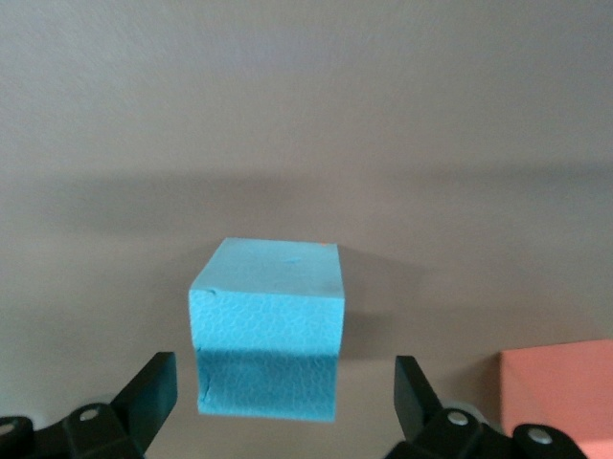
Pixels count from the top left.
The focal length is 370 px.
Query: Which side edge of the image is the light blue block at pixel [269, 326] not nearer to than the orange block at pixel [561, 398], right or left?
Result: right
Query: Which way, right or left, should the orange block at pixel [561, 398] be pushed, as seen from the camera, to bring it to the middle of the picture?
Result: left
